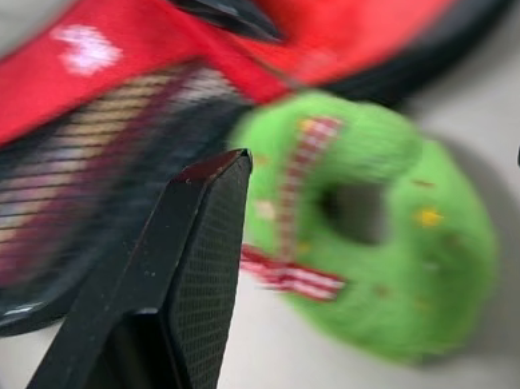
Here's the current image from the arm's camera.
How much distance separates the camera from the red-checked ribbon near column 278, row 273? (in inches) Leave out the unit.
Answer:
5.6
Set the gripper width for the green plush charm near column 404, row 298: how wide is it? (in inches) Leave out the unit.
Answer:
2.3
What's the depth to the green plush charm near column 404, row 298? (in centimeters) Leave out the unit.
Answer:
13.2
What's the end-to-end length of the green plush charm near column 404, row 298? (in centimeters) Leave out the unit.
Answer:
8.7
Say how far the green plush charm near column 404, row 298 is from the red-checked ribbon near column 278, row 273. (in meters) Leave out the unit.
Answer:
0.035
